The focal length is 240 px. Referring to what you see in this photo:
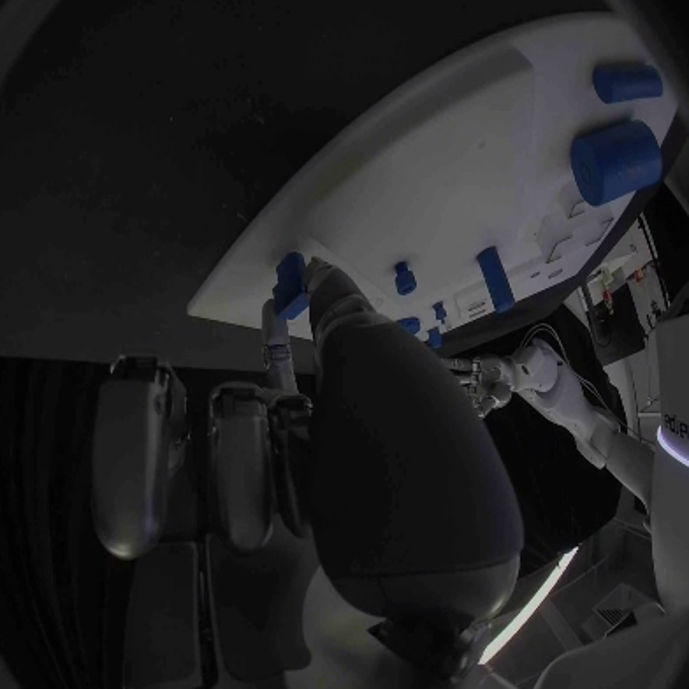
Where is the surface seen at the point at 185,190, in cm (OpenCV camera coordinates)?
(-7.1, -5.8, 8.4)

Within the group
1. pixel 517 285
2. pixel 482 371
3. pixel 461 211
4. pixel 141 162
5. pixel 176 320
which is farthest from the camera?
pixel 482 371

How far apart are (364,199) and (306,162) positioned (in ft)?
0.098

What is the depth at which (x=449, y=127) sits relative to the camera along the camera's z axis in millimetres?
70

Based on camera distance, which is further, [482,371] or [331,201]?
[482,371]

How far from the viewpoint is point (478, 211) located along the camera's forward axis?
0.378ft

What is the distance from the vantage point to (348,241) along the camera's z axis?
0.392 feet

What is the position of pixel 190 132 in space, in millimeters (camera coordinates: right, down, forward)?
(-57, -66, 64)

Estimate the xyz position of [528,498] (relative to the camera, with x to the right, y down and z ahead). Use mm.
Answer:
(946, 598, 886)

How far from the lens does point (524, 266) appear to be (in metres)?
0.222

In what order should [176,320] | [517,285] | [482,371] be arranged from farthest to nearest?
[482,371]
[517,285]
[176,320]

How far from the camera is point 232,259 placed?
12.4 cm

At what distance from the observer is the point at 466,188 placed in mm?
99

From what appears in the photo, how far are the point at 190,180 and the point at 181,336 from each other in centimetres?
15.0

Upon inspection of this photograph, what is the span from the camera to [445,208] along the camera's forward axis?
0.109 m

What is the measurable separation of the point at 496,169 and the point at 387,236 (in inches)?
2.48

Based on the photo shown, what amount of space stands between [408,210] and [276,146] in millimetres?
65

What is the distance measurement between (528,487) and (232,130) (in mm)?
1435

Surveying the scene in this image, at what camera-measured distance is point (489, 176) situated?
0.093 m

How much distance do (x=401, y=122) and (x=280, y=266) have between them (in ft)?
0.302

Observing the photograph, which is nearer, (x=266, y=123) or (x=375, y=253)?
(x=266, y=123)

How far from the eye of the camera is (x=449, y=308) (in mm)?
303

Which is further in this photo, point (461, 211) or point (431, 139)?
point (461, 211)
